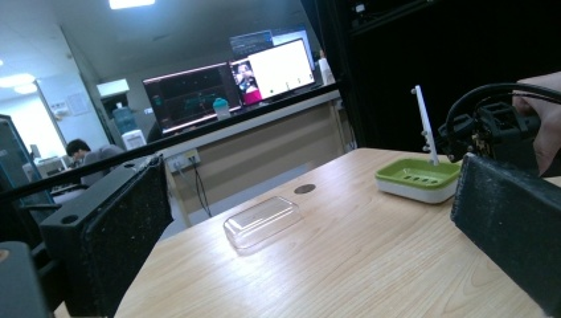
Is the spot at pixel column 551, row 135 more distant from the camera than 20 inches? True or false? false
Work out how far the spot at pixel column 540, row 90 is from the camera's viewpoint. 9.8 inches
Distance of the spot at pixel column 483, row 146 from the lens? 11.0 inches
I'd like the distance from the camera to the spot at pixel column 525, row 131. 10.0 inches
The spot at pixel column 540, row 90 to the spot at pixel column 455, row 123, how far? 2.7 inches
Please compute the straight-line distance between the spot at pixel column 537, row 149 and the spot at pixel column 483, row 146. 1.7 inches
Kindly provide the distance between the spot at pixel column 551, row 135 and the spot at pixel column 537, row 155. 0.8 inches
